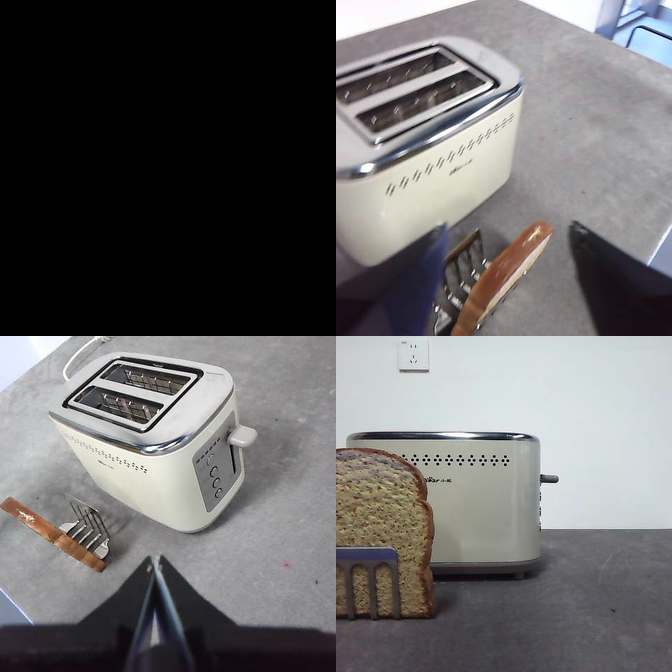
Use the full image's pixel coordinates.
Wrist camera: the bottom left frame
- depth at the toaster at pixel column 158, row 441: 32.2cm
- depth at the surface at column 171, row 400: 35.5cm
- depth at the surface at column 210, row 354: 71.6cm
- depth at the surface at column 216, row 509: 42.4cm
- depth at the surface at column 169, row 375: 39.2cm
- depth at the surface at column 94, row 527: 50.4cm
